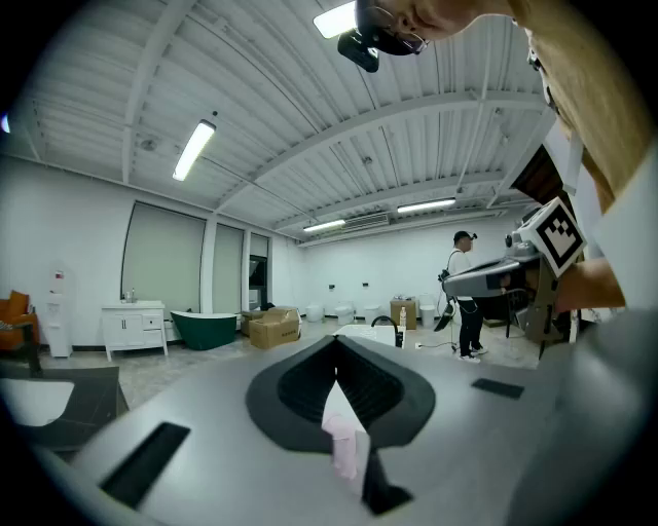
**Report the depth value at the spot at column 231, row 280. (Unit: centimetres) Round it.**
It's 334 cm away.

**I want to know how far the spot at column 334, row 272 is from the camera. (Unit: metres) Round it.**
Around 5.00 m.

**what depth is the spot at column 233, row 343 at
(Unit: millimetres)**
2463 mm.

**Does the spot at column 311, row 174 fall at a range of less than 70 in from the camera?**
No

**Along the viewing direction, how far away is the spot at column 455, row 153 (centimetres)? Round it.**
173 cm, roughly.

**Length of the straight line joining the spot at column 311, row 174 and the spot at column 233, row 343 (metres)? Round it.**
Approximately 3.38 m.

